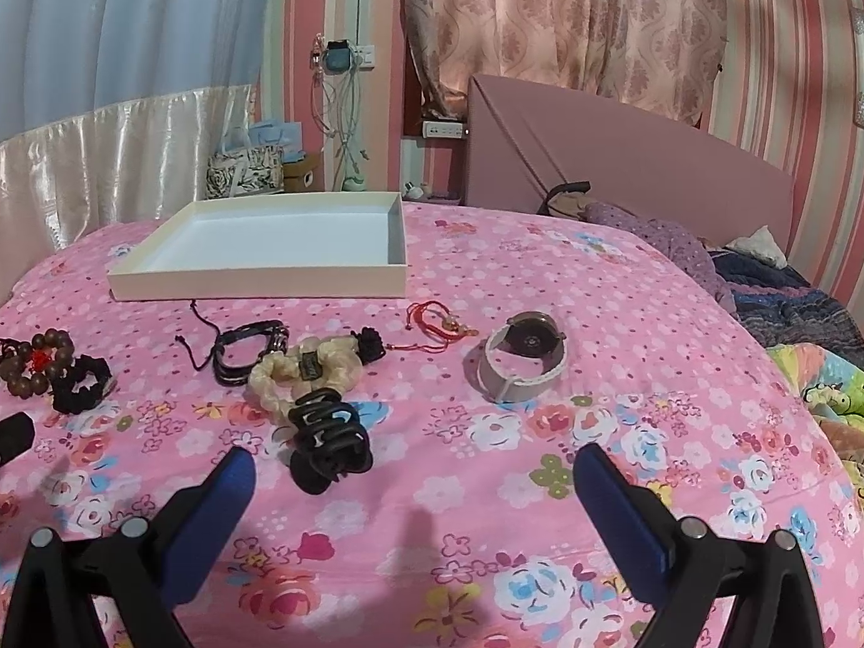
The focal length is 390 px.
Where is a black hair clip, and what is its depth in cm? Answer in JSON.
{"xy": [327, 441], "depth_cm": 17.7}
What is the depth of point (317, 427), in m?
0.180
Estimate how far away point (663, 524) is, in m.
0.064
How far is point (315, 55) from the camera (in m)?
1.097
